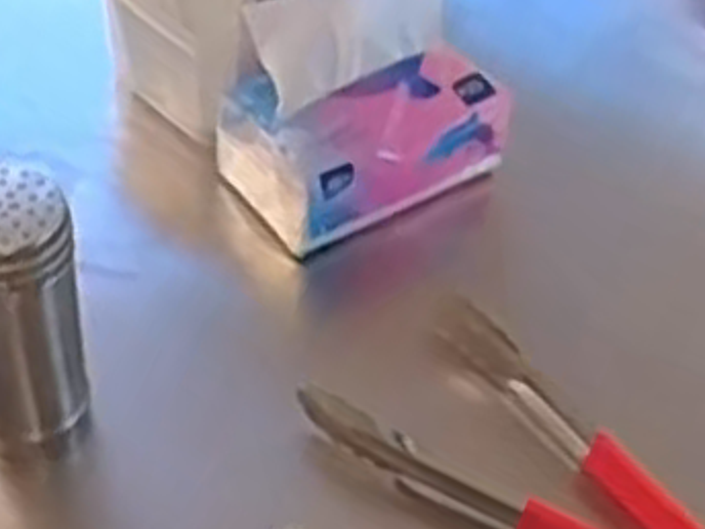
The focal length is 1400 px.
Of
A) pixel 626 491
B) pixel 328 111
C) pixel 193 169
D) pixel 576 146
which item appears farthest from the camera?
pixel 576 146

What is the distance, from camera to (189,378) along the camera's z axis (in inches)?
32.00

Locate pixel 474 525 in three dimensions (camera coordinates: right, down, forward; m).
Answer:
(0.063, 0.134, 0.718)

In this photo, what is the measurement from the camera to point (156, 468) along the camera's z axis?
0.831 meters

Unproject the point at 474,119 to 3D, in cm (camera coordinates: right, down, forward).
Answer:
(7.2, -8.5, 83.0)

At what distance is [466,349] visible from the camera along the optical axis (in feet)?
2.604

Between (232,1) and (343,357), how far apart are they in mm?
216

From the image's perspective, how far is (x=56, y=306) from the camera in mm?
668

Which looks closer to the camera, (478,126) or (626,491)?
(626,491)

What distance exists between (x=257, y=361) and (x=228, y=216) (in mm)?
109

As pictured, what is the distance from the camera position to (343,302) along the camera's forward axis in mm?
831

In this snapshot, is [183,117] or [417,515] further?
[183,117]

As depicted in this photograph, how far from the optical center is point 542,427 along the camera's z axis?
0.753 meters

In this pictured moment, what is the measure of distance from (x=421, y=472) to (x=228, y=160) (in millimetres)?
251

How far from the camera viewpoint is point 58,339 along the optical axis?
2.246 feet

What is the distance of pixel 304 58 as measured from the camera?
0.790m

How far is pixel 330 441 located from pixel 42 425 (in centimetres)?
15.0

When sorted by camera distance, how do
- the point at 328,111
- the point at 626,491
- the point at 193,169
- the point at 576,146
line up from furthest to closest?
the point at 576,146 > the point at 193,169 > the point at 328,111 > the point at 626,491

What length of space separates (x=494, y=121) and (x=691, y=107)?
0.737ft

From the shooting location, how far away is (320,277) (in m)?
0.830

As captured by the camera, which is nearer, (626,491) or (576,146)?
(626,491)

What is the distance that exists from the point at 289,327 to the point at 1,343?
8.24 inches

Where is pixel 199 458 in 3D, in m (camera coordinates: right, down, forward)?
(-0.091, 0.115, 0.824)
